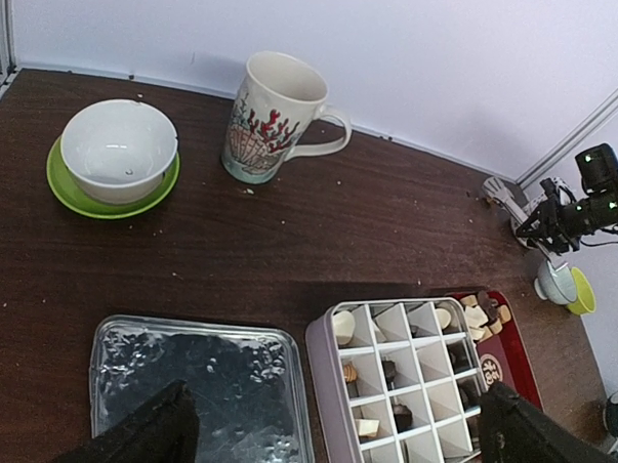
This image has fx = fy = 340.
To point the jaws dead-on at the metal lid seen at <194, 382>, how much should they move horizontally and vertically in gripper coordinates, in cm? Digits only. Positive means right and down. [-12, 14]
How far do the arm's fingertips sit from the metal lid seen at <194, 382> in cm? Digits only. 22
